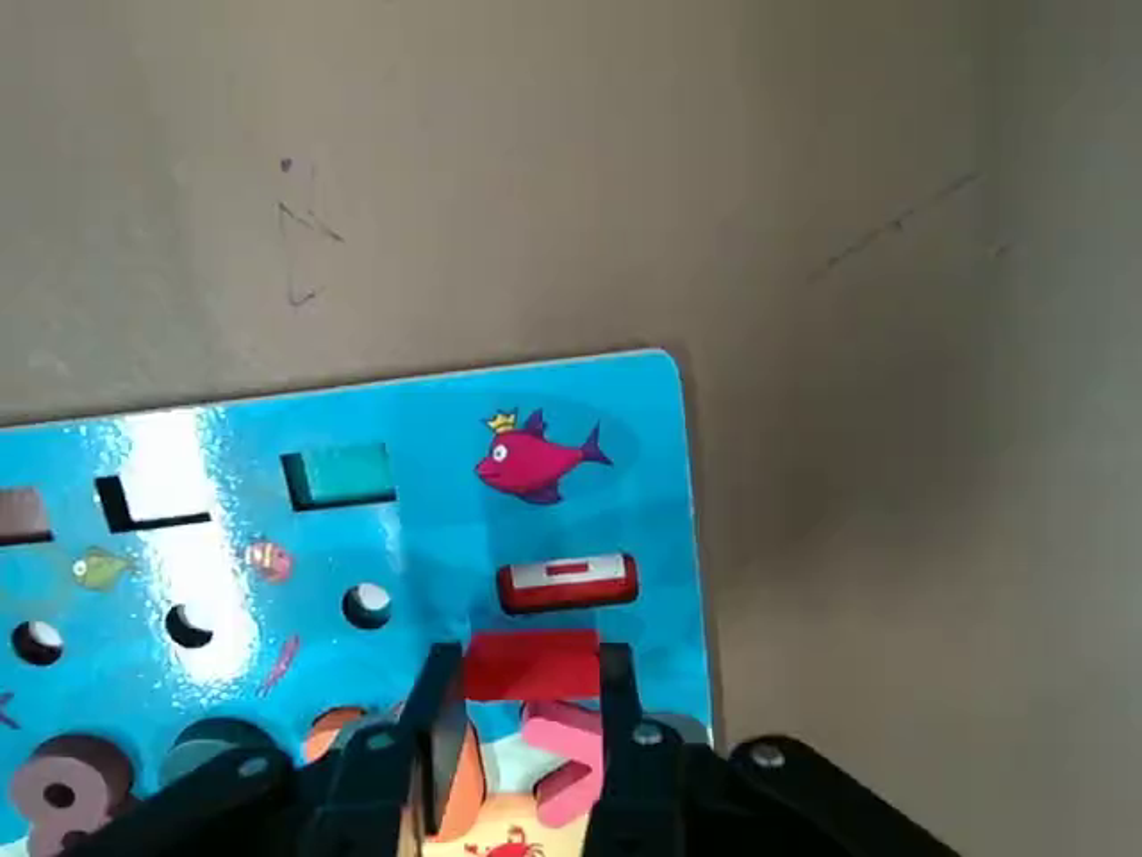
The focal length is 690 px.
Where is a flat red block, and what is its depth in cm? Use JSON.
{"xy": [530, 665], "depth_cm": 15.5}
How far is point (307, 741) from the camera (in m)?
0.174
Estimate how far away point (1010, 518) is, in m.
0.167
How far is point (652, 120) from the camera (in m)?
0.146
